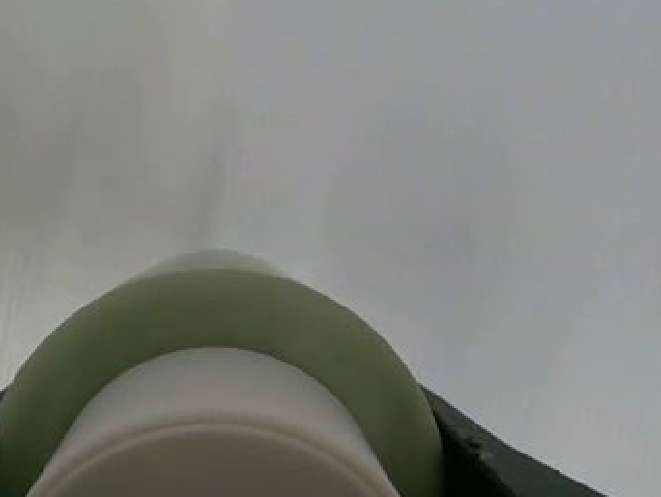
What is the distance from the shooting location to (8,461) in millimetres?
105

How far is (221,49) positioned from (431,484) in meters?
0.274

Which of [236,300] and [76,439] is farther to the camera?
[236,300]

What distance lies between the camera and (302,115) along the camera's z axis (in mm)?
358

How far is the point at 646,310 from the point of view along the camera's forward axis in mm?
401

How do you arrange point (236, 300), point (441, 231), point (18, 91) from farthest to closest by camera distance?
point (441, 231)
point (18, 91)
point (236, 300)

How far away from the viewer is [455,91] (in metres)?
0.376

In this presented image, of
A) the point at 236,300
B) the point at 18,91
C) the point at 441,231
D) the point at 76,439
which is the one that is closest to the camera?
the point at 76,439

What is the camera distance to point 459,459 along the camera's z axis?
11.1 cm

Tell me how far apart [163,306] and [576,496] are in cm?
5.9

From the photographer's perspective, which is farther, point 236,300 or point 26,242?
point 26,242

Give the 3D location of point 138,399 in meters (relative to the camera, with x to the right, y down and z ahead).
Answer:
(-0.022, 0.017, 0.083)

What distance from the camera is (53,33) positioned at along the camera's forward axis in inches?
13.04

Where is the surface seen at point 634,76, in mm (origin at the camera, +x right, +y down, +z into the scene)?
(149, -84, 397)

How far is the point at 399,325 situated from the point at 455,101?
111mm

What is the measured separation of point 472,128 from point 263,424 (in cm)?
32.1

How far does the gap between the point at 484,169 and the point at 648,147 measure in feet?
0.285

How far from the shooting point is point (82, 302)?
33.5cm

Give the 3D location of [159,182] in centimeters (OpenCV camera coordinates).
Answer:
(-7.8, -3.0, 34.3)

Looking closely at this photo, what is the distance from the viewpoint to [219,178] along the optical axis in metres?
0.349

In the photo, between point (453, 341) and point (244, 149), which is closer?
point (244, 149)

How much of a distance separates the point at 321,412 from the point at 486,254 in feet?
0.993

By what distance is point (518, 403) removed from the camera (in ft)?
1.267
